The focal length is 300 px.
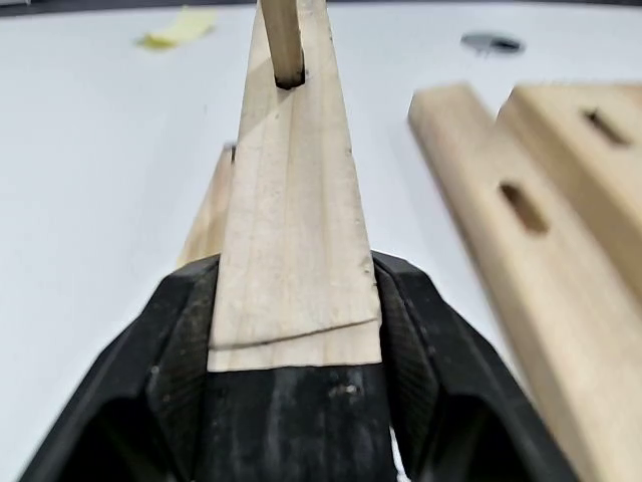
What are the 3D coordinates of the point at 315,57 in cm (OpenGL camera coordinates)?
(0.0, 7.9, -12.5)

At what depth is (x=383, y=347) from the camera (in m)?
0.07

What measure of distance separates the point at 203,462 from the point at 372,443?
1.25 inches

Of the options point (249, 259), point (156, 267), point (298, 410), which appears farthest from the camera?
point (156, 267)

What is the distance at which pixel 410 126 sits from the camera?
0.720 ft

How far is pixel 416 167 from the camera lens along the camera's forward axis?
19.6 cm

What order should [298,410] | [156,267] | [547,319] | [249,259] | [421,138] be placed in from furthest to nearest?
[421,138]
[156,267]
[547,319]
[249,259]
[298,410]

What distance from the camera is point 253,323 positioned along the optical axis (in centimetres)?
7.0

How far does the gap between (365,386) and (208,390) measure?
0.03m

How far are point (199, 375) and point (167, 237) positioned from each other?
121mm

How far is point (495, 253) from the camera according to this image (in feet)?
0.44

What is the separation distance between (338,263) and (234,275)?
2.7 cm

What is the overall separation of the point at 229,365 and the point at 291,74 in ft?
0.33

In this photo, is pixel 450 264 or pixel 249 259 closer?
pixel 249 259

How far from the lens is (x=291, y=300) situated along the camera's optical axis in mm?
72

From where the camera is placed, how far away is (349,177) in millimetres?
93

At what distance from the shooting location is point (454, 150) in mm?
170

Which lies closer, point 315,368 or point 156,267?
point 315,368

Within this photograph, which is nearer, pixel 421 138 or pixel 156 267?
pixel 156 267

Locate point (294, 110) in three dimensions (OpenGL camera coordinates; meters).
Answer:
(-0.008, 0.051, -0.109)

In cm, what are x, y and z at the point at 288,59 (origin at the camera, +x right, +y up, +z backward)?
(-1.0, 6.8, -10.9)

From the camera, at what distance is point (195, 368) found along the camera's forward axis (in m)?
0.06

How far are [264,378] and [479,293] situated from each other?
0.12m
